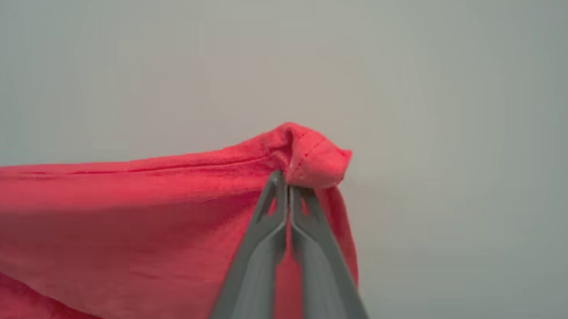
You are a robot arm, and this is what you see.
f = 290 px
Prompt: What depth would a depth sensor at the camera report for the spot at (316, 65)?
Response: about 23.5 cm

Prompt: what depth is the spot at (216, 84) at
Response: about 27.1 cm

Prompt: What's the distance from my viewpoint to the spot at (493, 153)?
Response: about 24.6 cm

